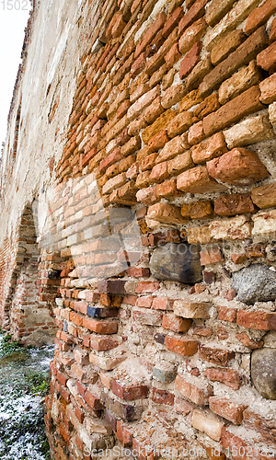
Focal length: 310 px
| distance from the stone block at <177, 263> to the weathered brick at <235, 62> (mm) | 615 |
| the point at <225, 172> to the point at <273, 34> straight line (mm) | 336 |
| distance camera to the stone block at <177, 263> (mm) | 1036 |
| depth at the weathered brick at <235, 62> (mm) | 803 |
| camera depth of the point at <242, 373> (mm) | 811 |
